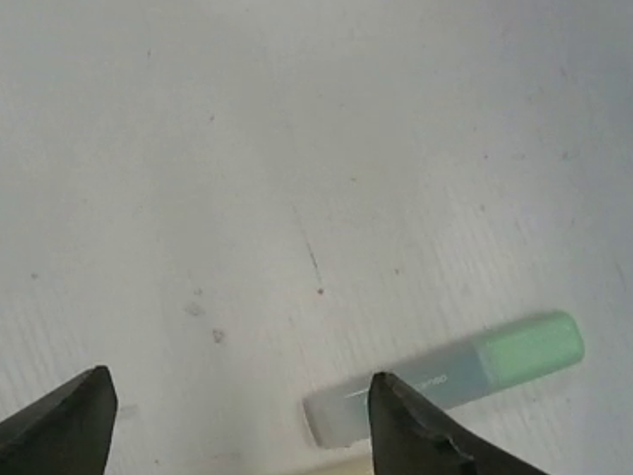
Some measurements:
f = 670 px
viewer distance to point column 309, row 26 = 317 millimeters
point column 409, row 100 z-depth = 316 millimeters
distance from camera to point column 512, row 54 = 328 millimeters
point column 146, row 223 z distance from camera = 287 millimeters
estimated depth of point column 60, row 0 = 304 millimeters
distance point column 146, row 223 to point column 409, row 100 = 130 millimeters
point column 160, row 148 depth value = 295 millimeters
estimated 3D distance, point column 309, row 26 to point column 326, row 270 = 112 millimeters
